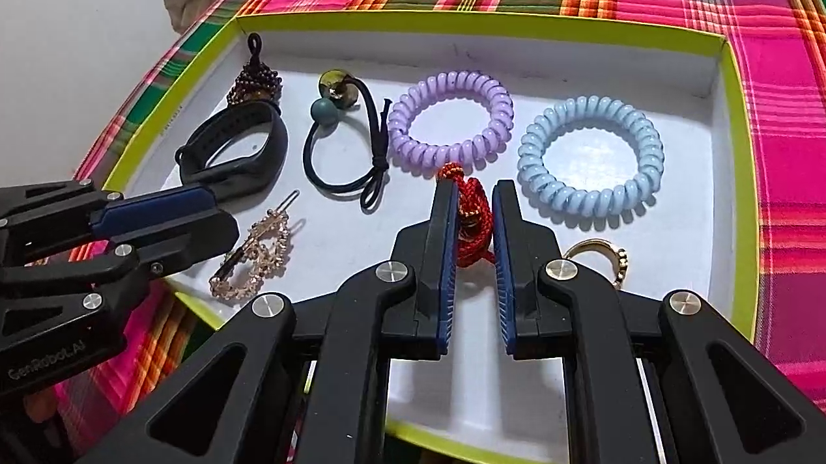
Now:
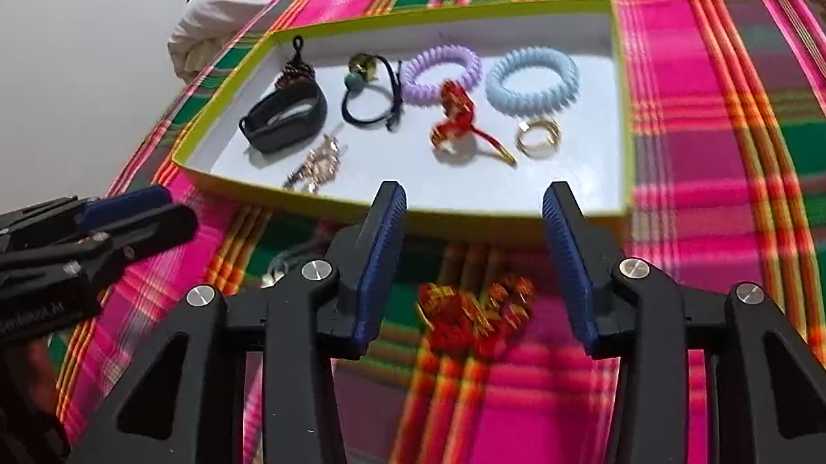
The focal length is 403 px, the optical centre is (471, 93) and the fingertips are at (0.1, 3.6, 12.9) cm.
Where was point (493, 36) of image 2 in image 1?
[537, 65]
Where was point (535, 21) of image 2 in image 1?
[605, 52]
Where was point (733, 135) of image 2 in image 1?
out of view
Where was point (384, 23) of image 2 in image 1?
[383, 23]
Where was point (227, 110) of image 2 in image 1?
[172, 122]
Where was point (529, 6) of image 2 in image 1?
[601, 28]
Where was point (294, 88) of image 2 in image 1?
[248, 106]
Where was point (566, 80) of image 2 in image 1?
[646, 170]
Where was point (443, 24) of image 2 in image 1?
[466, 36]
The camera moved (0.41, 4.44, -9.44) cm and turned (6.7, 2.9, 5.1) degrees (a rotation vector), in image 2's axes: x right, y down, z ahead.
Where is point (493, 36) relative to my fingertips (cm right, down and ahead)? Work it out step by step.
In image 1: (537, 65)
Lens distortion: small
Corrected for the turn = (537, 65) rotated by (-6.7, -2.9, -5.1) degrees = (515, 107)
Parallax in y = 107 - 36 = 71 px
Pixels from centre = 107 - 93 = 14 px
Depth = (focal length * move down - pixels from centre * move ahead) / parallax = (403 * 4.44 - 14 * (-9.44)) / 71 = (1789.32 - (-132.16)) / 71 = 1921.48 / 71 = 27.1 cm
Right of the camera = (x - centre x) * depth / focal length = (493 - 471) * 27.1 / 403 = 1.5 cm
Down from the camera = (y - centre y) * depth / focal length = (36 - 93) * 27.1 / 403 = -3.8 cm
From the fingertips = (right, down, depth) - fingertips = (1.5, -3.8, 27.1) - (0.1, 3.6, 12.9) = (1.4, -7.4, 14.2) cm
Between the fingers? no
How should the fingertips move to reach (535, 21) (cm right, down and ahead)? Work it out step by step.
In image 1: (605, 52)
Lens distortion: small
Corrected for the turn = (605, 52) rotated by (-6.7, -2.9, -5.1) degrees = (580, 89)
Parallax in y = 89 - 21 = 68 px
Pixels from centre = 89 - 93 = -4 px
Depth = (focal length * move down - pixels from centre * move ahead) / parallax = (403 * 4.44 - (-4) * (-9.44)) / 68 = (1789.32 - 37.76) / 68 = 1751.56 / 68 = 25.8 cm
Right of the camera = (x - centre x) * depth / focal length = (535 - 471) * 25.8 / 403 = 4.1 cm
Down from the camera = (y - centre y) * depth / focal length = (21 - 93) * 25.8 / 403 = -4.6 cm
From the fingertips = (right, down, depth) - fingertips = (4.1, -4.6, 25.8) - (0.1, 3.6, 12.9) = (4.0, -8.2, 12.9) cm
Between the fingers? no
